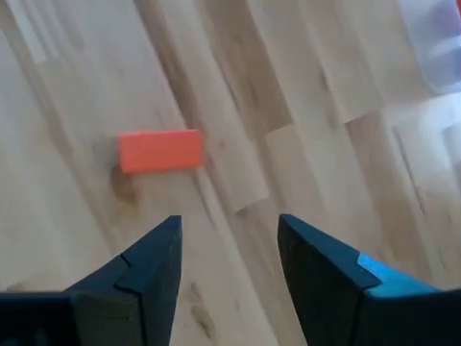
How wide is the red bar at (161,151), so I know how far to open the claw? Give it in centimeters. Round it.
3 cm
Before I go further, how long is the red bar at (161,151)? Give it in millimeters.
63 mm
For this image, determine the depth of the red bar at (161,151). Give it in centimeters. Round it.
24 cm
